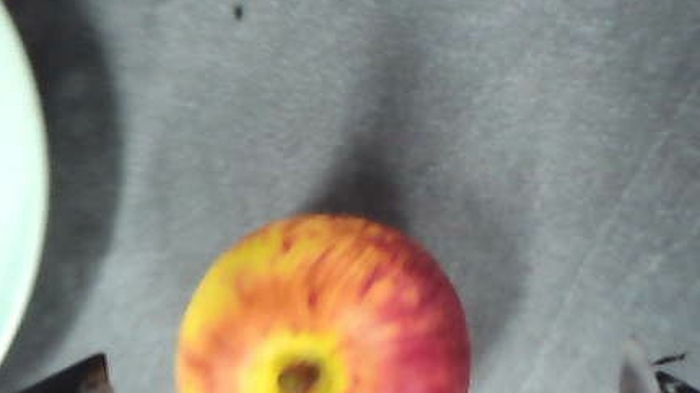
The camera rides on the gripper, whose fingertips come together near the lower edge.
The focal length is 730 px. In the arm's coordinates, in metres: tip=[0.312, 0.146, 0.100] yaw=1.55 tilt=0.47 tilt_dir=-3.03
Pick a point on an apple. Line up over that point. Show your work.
Apple: pixel (323, 364)
Spot straight below the gripper: (379, 366)
Gap right in the picture ~ -0.012 m
Gap up in the picture ~ 0.000 m
Picture right, in the arm's axes = (cos(yaw), sin(yaw)) = (cos(1.55), sin(1.55)) = (0.021, 1.000)
Picture up, in the arm's axes = (-sin(yaw), cos(yaw)) = (-1.000, 0.021)
Move = gap right * picture right + gap up * picture up = -0.012 * (0.021, 1.000) + 0.000 * (-1.000, 0.021) = (0.000, -0.012) m
Target = tip + move = (0.312, 0.146) + (0.000, -0.012) = (0.312, 0.134) m
Length of the move = sqrt(0.000**2 + (-0.012)**2) = 0.012 m
Lined up already (within 0.02 m)? 0.012 < 0.02, so yes
